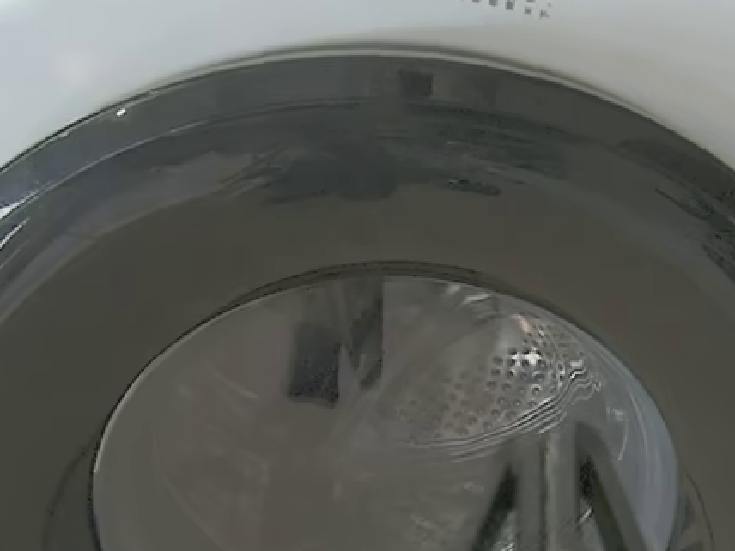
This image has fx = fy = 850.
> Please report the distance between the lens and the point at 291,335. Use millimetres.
455 mm
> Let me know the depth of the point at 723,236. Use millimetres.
344 mm
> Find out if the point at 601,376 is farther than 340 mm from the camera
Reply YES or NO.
YES
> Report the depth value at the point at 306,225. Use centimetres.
37.0 cm
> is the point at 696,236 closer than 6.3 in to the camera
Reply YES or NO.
NO
